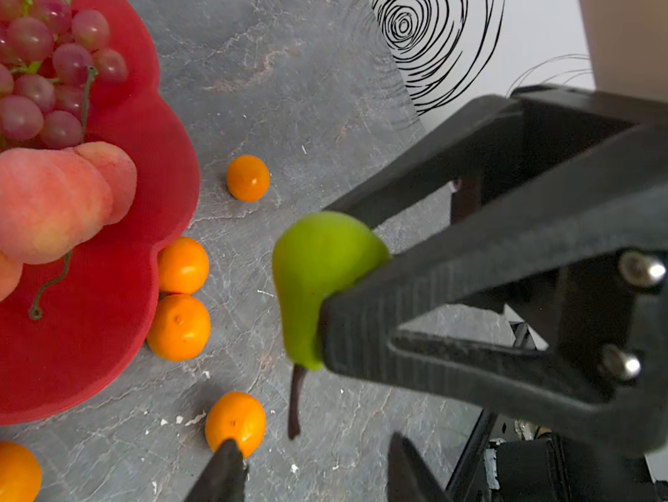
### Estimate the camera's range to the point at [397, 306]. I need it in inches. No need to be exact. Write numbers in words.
three inches

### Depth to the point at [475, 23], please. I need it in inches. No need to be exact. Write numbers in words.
twenty-six inches

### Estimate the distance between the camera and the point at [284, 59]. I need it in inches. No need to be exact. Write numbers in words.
seventeen inches

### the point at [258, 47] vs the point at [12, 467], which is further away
the point at [258, 47]

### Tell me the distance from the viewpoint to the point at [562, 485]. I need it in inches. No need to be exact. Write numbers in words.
sixteen inches

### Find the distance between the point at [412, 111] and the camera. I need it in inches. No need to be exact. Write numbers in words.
twenty-six inches

